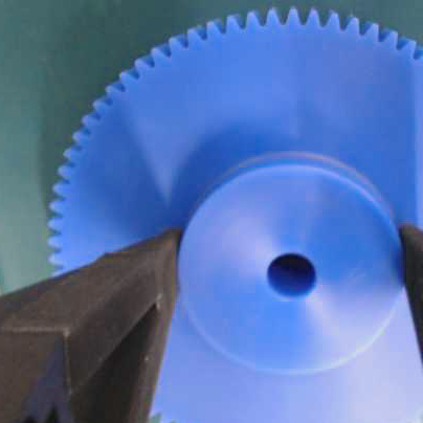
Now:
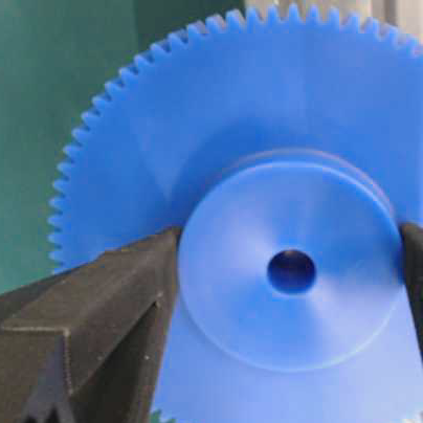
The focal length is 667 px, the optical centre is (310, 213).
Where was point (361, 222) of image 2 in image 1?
moved
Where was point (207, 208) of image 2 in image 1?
moved
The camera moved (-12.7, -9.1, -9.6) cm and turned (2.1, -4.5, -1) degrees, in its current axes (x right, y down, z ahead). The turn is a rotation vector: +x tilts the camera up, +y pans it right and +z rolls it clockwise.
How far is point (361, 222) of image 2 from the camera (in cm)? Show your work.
Match in image 1: it moved, so can't triangulate
Estimated depth ≈ 14.9 cm
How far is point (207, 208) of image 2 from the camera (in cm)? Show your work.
Match in image 1: it moved, so can't triangulate
Estimated depth ≈ 14.8 cm
